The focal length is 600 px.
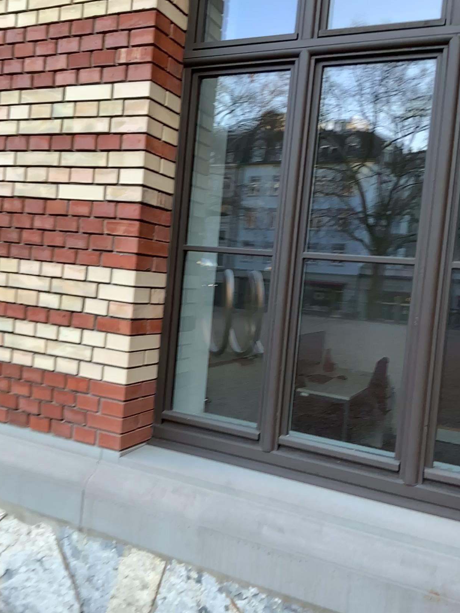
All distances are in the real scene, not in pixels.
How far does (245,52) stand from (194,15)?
38cm

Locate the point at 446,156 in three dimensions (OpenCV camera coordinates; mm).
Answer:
(784, -543, 2167)

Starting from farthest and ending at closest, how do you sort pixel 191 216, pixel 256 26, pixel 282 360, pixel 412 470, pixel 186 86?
pixel 256 26 > pixel 191 216 > pixel 186 86 > pixel 282 360 > pixel 412 470

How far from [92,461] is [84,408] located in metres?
0.23

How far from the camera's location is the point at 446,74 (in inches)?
84.9

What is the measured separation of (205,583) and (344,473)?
2.17 feet

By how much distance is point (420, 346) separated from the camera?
222 centimetres

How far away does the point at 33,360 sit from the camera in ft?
8.98

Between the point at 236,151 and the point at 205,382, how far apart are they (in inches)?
89.0

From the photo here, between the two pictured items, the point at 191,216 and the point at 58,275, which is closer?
the point at 58,275

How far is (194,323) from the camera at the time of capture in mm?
3096

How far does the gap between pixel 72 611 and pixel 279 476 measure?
1.07 meters

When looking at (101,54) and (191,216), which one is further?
(191,216)

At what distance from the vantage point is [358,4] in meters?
4.11

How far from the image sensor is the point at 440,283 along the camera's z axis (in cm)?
219

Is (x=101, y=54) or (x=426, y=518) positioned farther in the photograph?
(x=101, y=54)

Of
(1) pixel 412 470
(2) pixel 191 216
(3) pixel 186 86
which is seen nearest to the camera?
(1) pixel 412 470

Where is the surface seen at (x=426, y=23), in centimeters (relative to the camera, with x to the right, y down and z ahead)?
(73, -105, 220)

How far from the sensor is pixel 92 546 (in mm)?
2460

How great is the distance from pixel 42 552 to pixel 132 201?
1.55 meters

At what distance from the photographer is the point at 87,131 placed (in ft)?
8.54

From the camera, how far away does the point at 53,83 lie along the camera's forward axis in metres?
2.67

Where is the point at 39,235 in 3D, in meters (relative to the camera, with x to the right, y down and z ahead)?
(-0.87, -0.32, 2.72)
